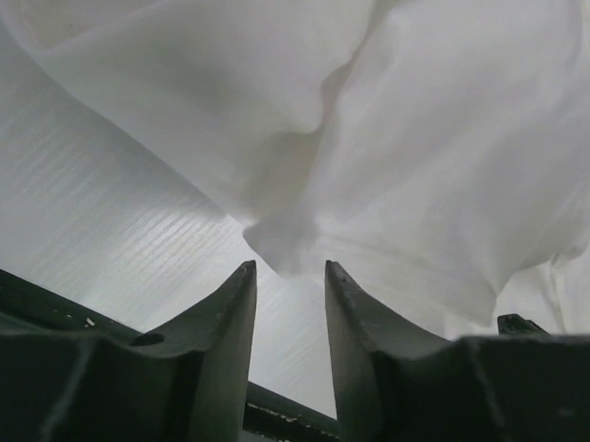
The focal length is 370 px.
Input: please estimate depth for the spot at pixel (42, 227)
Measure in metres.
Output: It's 0.142 m away.
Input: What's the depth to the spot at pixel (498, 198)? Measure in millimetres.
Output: Around 218 mm.
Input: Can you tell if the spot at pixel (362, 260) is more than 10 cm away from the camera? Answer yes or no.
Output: yes
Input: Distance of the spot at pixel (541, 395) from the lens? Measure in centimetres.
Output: Looks like 3.1 cm.
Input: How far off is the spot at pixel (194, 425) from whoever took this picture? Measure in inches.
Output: 2.7 in, roughly.
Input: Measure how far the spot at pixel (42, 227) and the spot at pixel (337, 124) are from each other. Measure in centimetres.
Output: It's about 12.3 cm.
